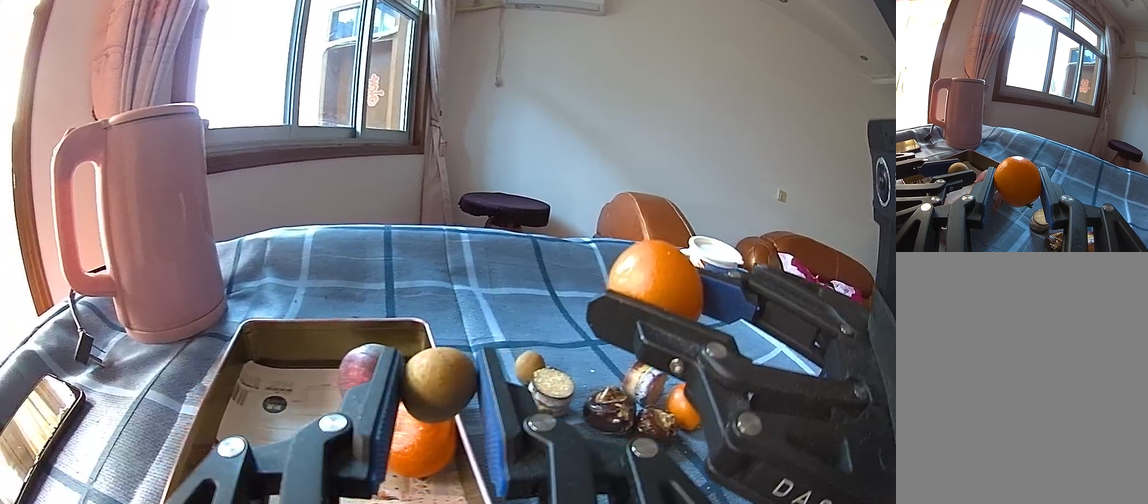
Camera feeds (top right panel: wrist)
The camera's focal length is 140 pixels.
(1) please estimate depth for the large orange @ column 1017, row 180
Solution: about 0.092 metres
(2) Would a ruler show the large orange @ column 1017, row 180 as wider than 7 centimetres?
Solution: no
